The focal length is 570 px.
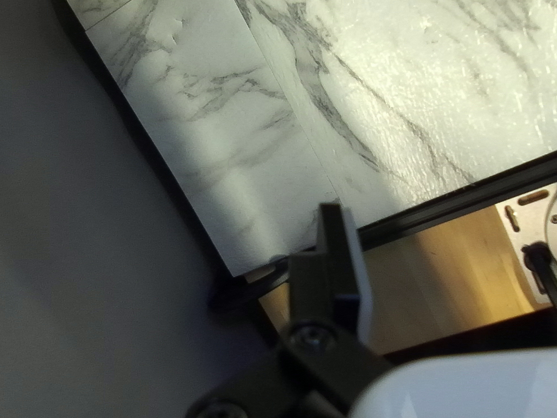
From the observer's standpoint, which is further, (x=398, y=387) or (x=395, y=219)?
(x=395, y=219)

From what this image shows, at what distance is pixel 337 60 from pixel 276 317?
310mm

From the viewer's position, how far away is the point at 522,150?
54.6 centimetres

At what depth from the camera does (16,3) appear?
0.568m

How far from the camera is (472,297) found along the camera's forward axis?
62.3 cm

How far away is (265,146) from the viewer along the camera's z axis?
23.71 inches

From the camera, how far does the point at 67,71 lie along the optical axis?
59.3 centimetres

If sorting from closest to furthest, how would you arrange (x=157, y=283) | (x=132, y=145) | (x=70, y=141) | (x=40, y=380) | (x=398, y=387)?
(x=398, y=387) → (x=40, y=380) → (x=70, y=141) → (x=157, y=283) → (x=132, y=145)

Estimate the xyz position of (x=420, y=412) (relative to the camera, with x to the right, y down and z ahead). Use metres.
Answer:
(0.018, 0.026, 0.074)

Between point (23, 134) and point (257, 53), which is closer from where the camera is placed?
point (23, 134)

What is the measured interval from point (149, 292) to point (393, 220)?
0.257 metres

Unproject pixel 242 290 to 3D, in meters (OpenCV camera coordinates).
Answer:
(-0.040, 0.091, 0.649)

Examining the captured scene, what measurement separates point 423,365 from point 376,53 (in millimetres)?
495

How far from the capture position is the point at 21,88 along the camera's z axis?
53.2cm

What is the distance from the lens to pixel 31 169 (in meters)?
0.506

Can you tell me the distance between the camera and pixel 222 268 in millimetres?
681

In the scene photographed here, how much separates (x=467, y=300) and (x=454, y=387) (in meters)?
0.581

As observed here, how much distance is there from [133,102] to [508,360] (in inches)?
22.92

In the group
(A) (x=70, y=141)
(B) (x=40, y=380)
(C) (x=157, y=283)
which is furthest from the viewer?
(C) (x=157, y=283)

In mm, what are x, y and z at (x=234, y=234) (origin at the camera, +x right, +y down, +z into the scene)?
(-49, 29, 652)

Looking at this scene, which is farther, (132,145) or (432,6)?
(132,145)

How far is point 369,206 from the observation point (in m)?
0.601

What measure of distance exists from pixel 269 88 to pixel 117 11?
6.64 inches
